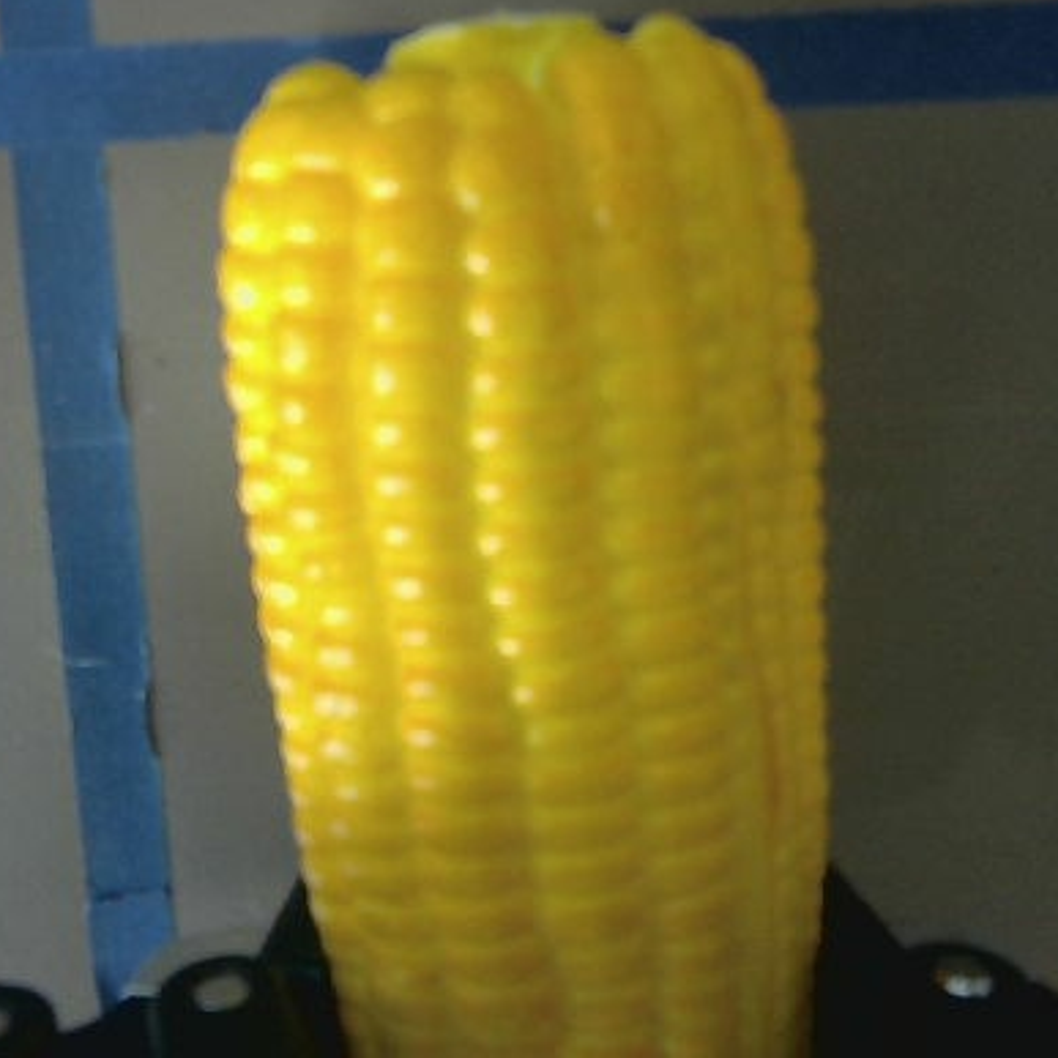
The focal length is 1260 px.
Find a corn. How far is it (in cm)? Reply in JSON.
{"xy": [520, 304], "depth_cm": 9.2}
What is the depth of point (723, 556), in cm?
9.9
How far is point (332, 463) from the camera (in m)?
0.097
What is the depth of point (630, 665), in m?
0.097
